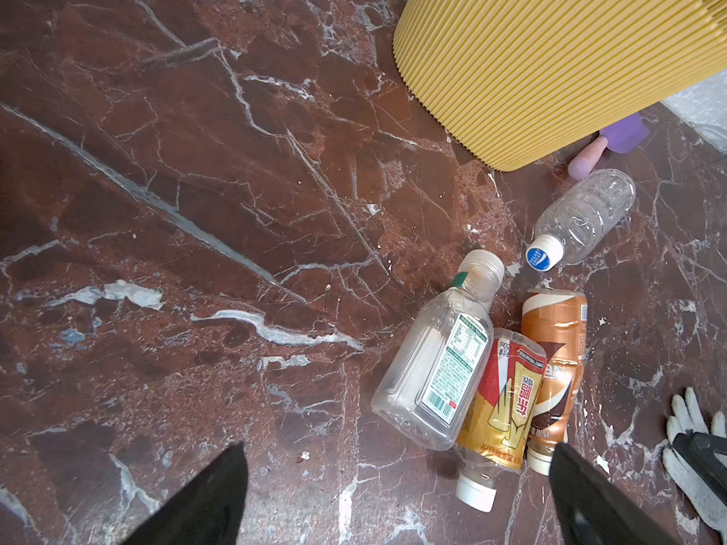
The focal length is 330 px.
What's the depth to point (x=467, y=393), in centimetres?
23.0 centimetres
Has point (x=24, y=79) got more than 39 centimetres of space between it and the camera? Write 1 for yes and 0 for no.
0
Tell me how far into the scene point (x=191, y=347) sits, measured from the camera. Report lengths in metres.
0.236 metres
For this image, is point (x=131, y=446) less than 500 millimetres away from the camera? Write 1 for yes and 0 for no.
1
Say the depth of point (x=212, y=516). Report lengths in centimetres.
8.2 centimetres
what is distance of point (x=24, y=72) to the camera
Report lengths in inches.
9.1 inches
